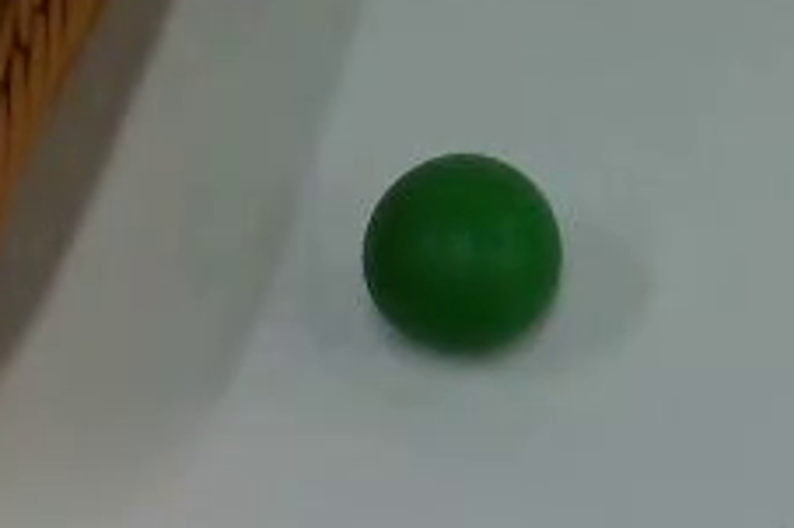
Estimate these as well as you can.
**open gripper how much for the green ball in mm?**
43 millimeters wide.

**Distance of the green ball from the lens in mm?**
It's about 455 millimeters away.

